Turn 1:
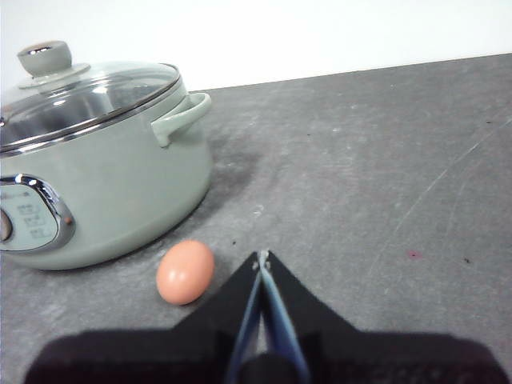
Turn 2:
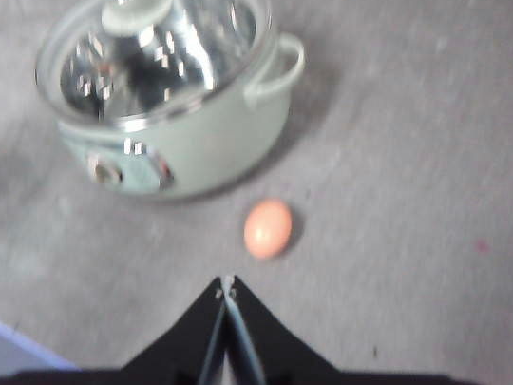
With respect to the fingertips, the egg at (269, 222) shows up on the right side of the frame.
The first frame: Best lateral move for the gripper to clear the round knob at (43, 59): right.
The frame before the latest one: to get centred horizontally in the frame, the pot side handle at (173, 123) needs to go right.
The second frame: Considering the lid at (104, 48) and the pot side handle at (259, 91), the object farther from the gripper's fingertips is the lid.
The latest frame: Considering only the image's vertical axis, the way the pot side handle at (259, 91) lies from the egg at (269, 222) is up.
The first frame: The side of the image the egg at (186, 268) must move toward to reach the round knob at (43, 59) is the left.
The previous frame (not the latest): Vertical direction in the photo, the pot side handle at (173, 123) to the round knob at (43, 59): up.
